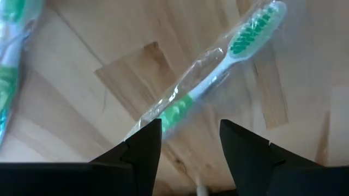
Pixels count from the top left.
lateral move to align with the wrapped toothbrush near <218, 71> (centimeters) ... right 1.5
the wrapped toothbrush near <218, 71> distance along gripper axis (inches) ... 0.3
